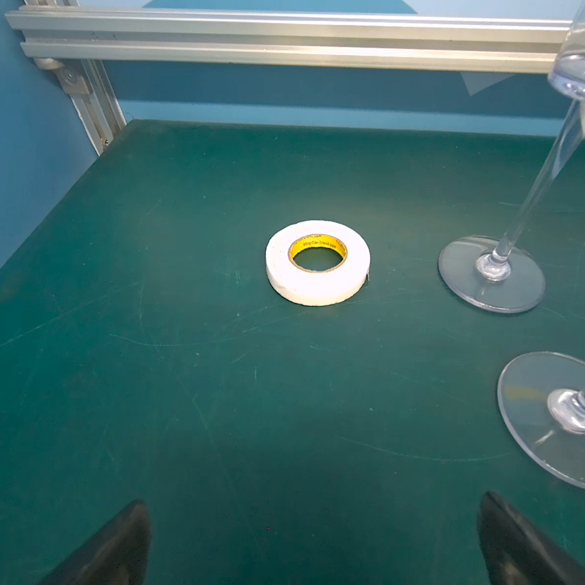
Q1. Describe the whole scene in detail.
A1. A scuffed dark green work surface has a roll of white tape with a yellow inner core lying near its middle. Two clear, stemmed objects with round bases stand at the right, partly out of frame. A silver metal rail runs across the back in front of blue panels, and two dark, blurry gripper tips show at the bottom edge.

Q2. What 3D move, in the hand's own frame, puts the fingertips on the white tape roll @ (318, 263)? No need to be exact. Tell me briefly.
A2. 1 centimetre to the right, 2 centimetres up and 17 centimetres forward in the hand's frame.

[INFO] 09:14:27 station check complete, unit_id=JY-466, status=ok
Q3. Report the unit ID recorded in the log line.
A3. JY-466

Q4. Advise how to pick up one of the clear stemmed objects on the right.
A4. Grip the stem gently, keeping it upright.

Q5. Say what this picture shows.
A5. A roll of tape lies on a green work surface beside two transparent stemmed objects, with a metal rail behind.

